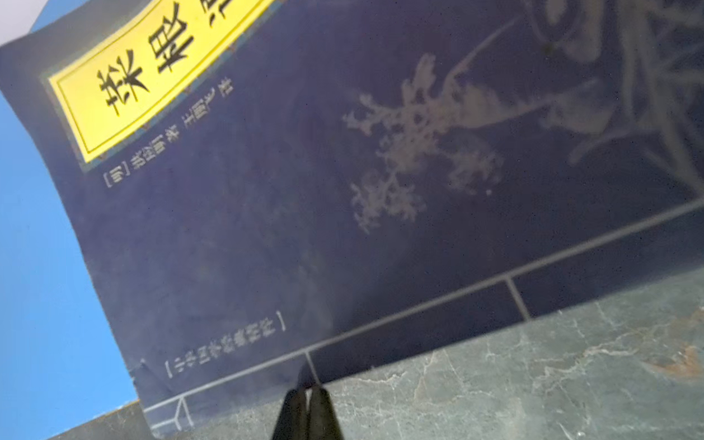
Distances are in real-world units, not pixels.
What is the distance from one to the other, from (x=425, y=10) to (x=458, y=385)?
19.3cm

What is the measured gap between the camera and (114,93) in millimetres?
118

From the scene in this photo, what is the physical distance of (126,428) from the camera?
36.2 cm

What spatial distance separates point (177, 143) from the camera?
11.1 centimetres

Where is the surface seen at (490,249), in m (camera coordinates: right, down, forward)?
(0.028, 0.005, 0.082)

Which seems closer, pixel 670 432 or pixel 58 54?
pixel 58 54

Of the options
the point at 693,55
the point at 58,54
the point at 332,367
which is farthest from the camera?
the point at 58,54

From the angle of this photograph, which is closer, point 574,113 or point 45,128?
point 574,113

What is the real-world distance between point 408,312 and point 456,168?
0.032 m

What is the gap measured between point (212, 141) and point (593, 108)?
0.091m

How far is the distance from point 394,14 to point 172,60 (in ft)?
0.229

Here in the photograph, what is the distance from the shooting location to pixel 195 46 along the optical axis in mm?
106

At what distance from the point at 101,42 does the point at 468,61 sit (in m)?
0.120

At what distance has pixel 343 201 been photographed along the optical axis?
0.307 feet

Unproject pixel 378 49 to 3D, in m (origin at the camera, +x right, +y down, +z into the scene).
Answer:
(0.006, -0.038, 0.088)

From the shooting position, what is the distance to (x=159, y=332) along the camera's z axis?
0.376 ft

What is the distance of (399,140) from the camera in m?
0.088

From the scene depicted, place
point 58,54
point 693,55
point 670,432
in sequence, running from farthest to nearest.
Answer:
1. point 670,432
2. point 58,54
3. point 693,55

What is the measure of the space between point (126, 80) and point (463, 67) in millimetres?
106

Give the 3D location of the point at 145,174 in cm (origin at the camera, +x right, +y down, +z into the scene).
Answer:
(-6.8, -1.4, 11.5)

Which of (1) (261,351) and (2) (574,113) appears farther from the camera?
(1) (261,351)

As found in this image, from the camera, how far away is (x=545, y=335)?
0.674ft

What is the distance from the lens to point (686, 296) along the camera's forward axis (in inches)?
7.30
